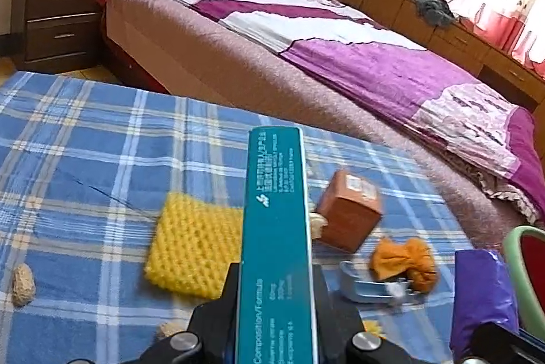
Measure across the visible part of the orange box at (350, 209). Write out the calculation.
Physical size ≈ 6.4 cm
Opposite edges: (332, 246), (365, 179)
Size in pixels = √((365 − 332)² + (246 − 179)²) = 75 px
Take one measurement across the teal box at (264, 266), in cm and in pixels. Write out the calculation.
Physical size ≈ 1.9 cm
Opposite edges: (240, 266), (311, 266)
Size in pixels = 311 − 240 = 71 px
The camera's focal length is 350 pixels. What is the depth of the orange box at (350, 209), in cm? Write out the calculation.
Distance from the camera = focal length × physical size / size in pixels = 350 × 6.4 / 75 = 29.9 cm
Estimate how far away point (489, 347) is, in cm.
13.1
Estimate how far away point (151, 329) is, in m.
0.188
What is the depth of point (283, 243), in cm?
9.6
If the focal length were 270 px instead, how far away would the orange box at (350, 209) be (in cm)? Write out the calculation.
Distance from the camera = focal length × physical size / size in pixels = 270 × 6.4 / 75 = 23.0 cm
